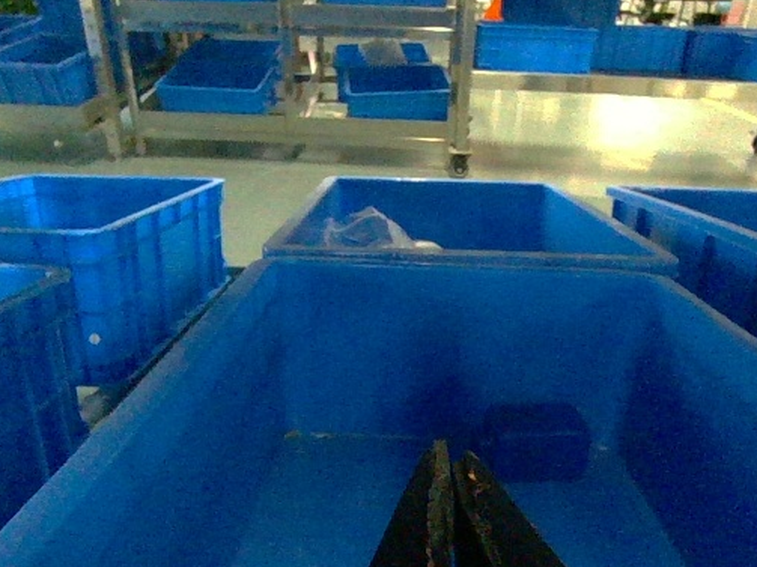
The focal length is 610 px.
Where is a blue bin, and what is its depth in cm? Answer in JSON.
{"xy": [524, 212], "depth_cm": 91.8}
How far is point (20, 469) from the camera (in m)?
0.393
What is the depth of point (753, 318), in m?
0.553
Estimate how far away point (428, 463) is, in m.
0.098
